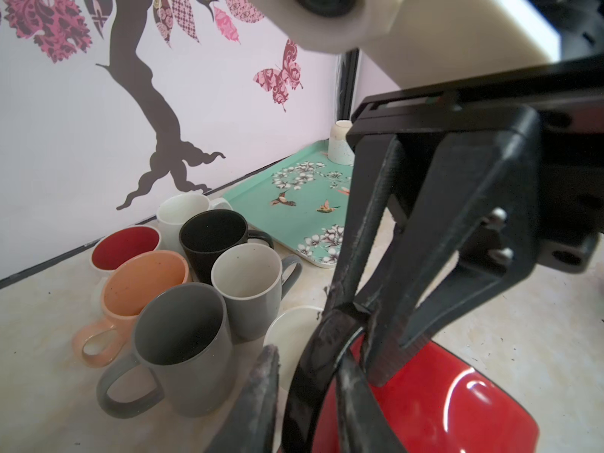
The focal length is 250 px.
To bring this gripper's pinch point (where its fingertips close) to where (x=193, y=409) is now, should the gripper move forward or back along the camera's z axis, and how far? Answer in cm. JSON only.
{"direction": "forward", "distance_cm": 17.0}

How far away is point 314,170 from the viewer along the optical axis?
0.69 m

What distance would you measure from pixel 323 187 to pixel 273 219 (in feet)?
0.54

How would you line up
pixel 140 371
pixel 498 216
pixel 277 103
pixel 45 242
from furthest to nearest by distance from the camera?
pixel 277 103, pixel 45 242, pixel 140 371, pixel 498 216

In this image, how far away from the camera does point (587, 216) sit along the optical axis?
0.08 m

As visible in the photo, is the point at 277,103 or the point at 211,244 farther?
the point at 277,103

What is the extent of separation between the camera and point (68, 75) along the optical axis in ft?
1.23

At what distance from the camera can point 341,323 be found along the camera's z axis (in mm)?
90

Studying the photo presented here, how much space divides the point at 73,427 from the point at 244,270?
222 millimetres

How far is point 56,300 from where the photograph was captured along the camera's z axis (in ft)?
1.22

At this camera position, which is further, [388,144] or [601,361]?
[601,361]

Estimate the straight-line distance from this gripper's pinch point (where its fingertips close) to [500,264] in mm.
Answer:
83

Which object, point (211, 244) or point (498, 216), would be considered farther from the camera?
point (211, 244)

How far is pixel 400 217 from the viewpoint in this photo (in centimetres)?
11.3

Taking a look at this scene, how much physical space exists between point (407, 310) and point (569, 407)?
0.39m

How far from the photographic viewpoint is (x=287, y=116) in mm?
746

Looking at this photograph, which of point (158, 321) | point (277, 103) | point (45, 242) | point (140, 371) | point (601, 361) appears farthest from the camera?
point (277, 103)

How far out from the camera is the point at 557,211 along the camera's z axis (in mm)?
89

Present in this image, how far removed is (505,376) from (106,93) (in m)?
0.70

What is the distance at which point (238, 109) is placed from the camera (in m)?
0.62

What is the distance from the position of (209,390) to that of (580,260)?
0.29m

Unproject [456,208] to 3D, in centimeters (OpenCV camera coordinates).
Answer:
(4.6, -0.5, 7.5)

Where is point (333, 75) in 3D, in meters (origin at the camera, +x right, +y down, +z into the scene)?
(0.106, -0.476, 0.833)

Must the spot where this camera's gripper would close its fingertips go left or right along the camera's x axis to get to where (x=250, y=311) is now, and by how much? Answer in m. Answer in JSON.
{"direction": "left", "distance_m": 0.055}

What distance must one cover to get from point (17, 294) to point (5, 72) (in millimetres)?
289

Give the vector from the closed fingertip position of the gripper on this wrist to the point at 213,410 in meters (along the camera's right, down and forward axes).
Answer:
(-0.096, 0.140, 0.188)

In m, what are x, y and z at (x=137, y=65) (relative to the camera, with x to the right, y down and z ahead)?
(-0.288, -0.264, 0.433)
